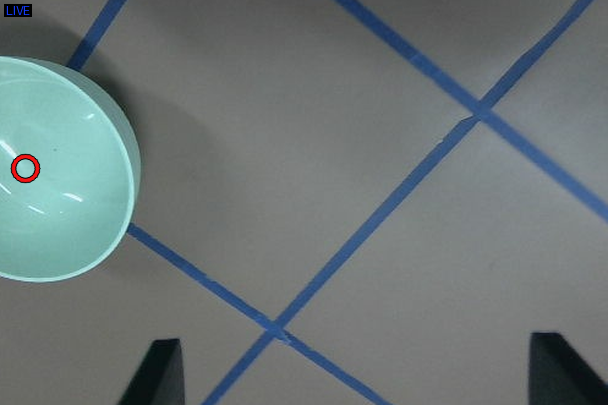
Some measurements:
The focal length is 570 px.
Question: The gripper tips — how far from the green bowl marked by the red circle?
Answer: approx. 33.0 centimetres

